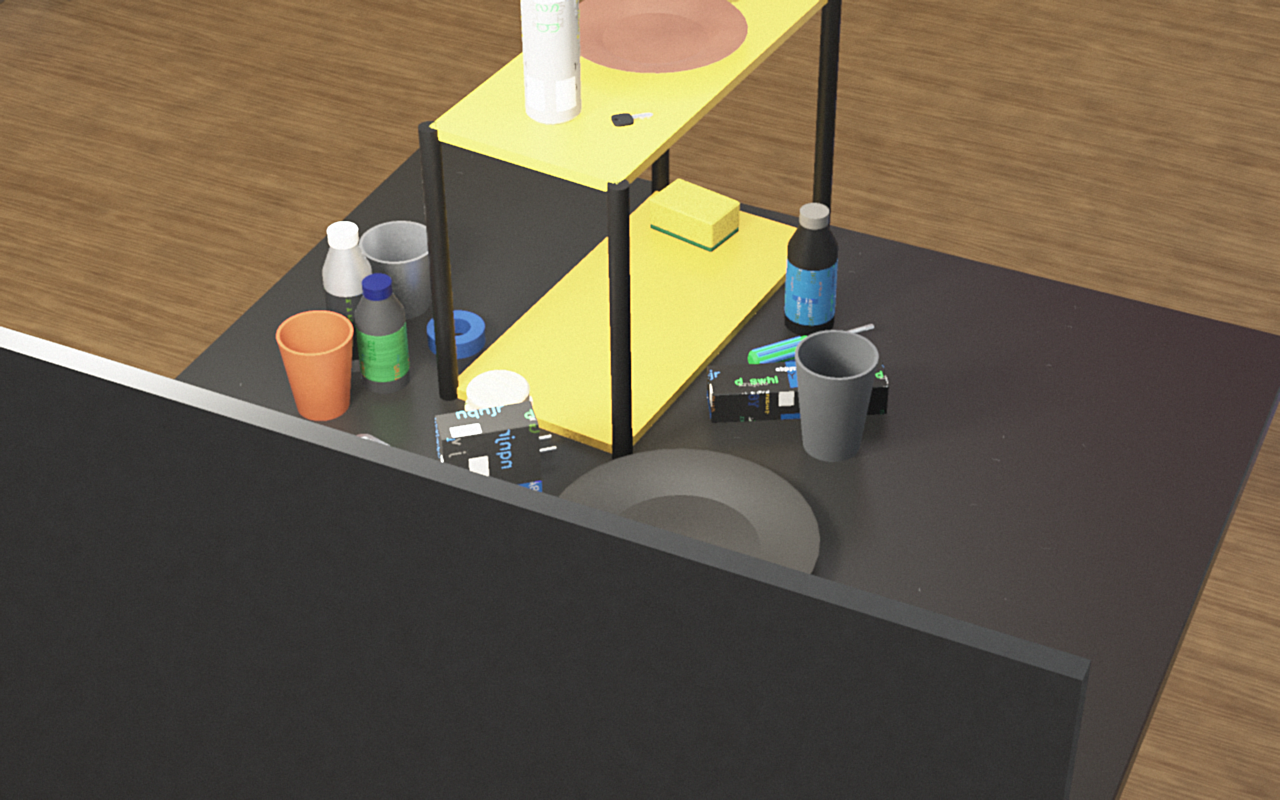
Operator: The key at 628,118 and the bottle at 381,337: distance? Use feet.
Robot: Roughly 1.2 feet.
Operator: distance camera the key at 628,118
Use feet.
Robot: 6.8 feet from the camera.
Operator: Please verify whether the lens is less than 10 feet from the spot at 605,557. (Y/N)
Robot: Y
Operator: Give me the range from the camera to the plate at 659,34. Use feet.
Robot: The plate at 659,34 sits about 7.2 feet away.
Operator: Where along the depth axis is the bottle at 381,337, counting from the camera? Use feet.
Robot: Looks like 7.3 feet.
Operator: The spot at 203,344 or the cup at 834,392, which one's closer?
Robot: Closer: the cup at 834,392
